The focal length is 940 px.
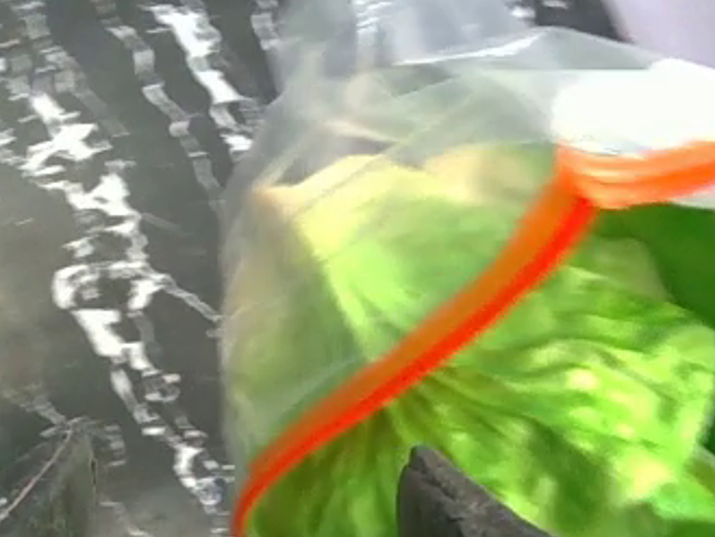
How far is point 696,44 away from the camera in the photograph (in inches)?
31.21

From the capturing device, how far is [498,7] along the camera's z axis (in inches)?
27.34

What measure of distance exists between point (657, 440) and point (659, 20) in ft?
2.235

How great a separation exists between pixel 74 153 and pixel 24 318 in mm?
90

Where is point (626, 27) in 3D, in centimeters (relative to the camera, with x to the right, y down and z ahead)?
(21.3, -19.2, 79.6)

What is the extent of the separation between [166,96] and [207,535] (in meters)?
0.230

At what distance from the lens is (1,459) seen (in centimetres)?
39.3

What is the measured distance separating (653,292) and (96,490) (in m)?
0.299

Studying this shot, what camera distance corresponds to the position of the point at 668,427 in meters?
0.188

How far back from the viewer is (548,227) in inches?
6.84

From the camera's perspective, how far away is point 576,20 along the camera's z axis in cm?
75.4

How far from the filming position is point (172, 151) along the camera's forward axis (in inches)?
19.46

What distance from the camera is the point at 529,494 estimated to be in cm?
18.5

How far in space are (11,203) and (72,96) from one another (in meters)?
0.069

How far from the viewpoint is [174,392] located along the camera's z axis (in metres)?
0.455

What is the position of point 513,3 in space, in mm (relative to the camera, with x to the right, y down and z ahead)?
(111, -190, 711)

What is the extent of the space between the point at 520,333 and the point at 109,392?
287mm

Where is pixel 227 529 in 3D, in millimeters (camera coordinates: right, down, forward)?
(-64, 128, 451)
